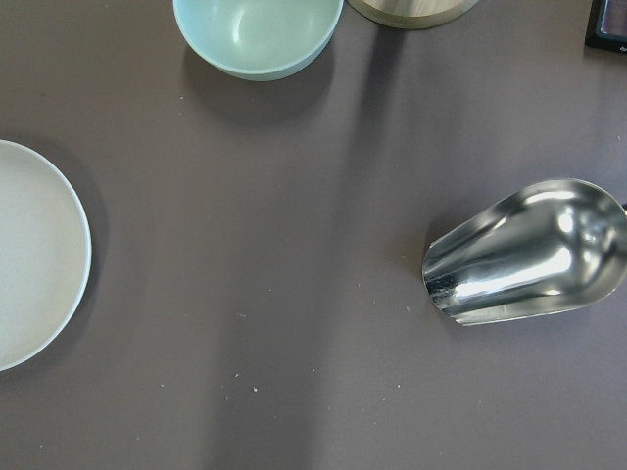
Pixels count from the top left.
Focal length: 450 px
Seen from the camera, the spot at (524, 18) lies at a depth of 38.5 cm.
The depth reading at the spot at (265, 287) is 38.3 cm.
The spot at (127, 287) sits 39.4 cm from the camera.
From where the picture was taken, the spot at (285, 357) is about 37.6 cm away.
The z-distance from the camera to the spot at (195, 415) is 37.8 cm.
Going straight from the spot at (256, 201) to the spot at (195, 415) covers 18.7 cm.
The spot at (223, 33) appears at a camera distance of 39.1 cm.
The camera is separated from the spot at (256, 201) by 39.0 cm.
